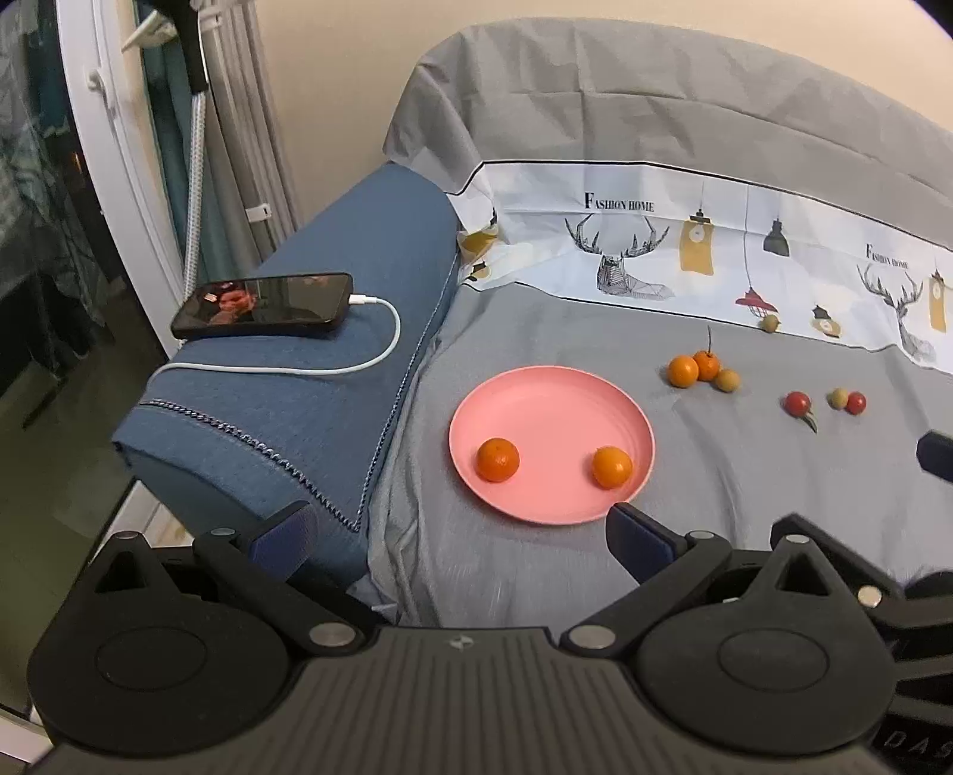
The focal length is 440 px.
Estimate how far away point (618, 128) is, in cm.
61.2
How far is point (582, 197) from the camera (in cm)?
69.8
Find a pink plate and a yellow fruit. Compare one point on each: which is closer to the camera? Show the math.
Pink plate: at (557, 412), depth ≈ 46.8 cm
Yellow fruit: at (610, 464), depth ≈ 38.5 cm
Comparison: 38.5 < 46.8
Closer to the camera: yellow fruit
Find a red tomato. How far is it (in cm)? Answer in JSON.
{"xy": [799, 402], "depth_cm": 43.4}
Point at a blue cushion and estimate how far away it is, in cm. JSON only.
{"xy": [223, 448], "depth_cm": 25.9}
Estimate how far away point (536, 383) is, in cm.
49.4
